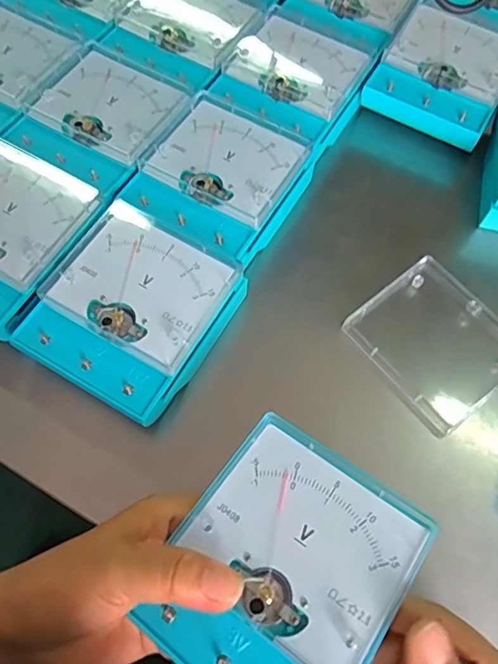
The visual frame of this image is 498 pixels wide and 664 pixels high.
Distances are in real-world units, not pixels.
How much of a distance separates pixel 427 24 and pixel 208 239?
27.3 centimetres

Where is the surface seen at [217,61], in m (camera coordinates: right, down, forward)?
(-0.025, -0.213, 0.399)

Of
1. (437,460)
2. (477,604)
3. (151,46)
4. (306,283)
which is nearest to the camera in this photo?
(477,604)

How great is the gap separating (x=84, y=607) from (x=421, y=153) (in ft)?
1.27

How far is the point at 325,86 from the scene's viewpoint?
38.9 cm

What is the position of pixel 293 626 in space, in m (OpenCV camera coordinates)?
(0.019, 0.128, 0.220)

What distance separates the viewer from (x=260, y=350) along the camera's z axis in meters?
0.34

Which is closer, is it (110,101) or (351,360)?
(351,360)

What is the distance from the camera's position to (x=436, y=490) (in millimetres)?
307

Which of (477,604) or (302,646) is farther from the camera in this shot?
(477,604)

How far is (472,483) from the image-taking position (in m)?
0.31

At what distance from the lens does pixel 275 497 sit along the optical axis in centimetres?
24.9

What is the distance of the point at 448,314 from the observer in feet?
1.17

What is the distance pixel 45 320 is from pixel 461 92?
35.4 centimetres

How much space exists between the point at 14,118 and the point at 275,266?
0.723 feet

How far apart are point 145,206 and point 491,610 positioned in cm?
32.1

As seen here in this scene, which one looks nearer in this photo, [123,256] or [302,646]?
[302,646]

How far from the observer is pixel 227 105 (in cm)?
38.2

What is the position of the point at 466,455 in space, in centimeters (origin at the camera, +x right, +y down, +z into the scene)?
(13.5, 7.7, 31.4)

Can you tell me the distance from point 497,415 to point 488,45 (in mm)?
303

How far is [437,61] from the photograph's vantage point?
1.335ft

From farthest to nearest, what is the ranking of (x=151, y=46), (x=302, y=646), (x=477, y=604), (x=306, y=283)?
(x=151, y=46), (x=306, y=283), (x=477, y=604), (x=302, y=646)

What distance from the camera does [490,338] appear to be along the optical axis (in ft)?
1.15
